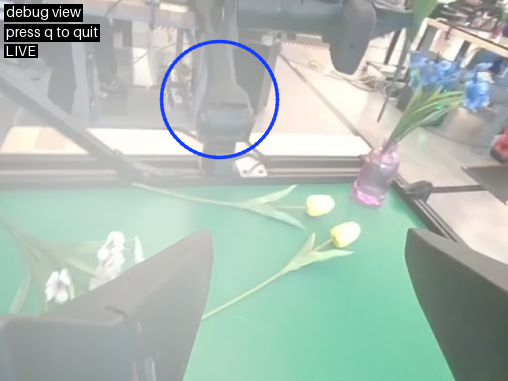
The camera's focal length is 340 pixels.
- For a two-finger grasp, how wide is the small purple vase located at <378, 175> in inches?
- 2.4 inches
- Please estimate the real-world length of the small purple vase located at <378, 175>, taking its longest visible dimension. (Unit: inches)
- 4.9 inches
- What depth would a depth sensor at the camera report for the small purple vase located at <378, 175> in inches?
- 24.0 inches
